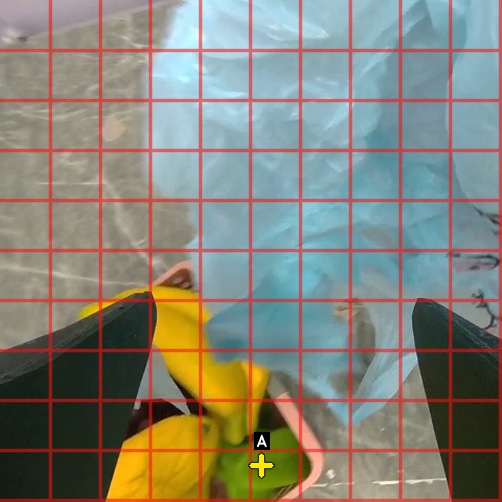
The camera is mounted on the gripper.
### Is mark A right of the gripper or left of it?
Left

